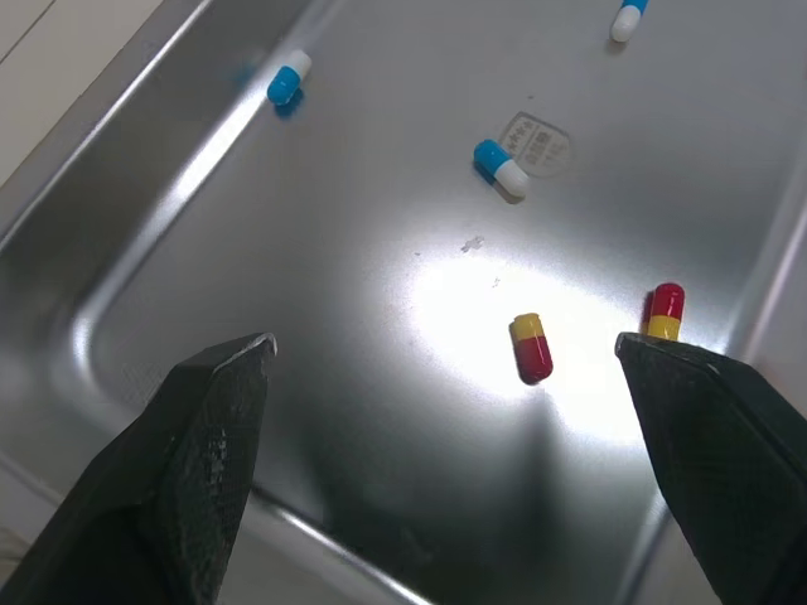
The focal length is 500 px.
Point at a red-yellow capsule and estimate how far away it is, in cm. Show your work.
Location: (531, 347)
Endpoints: (521, 316), (539, 381)
Size in pixels = √((539 − 521)² + (381 − 316)²) = 67 px
Actual size ≈ 1.8 cm
Distance = focal length × actual size ÷ size in pixels = 500 × 1.8 ÷ 67 = 13.4 cm
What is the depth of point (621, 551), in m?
0.119
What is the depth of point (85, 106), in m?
0.131
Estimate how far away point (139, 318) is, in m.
0.142
